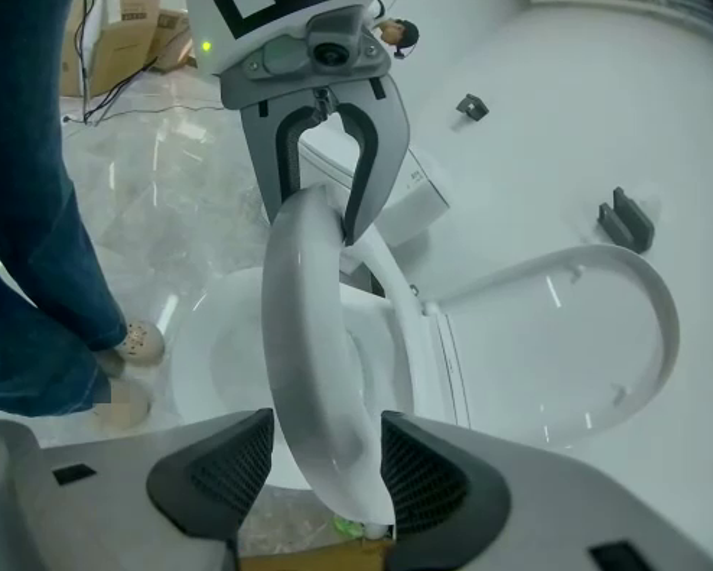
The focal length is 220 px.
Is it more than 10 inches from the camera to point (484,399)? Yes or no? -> Yes
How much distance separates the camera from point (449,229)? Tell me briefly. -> Close to 39.2 inches.
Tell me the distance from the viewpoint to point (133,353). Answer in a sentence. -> That's 14.1 inches.
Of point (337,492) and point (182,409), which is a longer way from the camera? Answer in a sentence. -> Point (182,409) is the farther one.
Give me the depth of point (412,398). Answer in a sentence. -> That's 15.3 inches.
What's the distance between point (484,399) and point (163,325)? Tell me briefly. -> ~32.9 inches
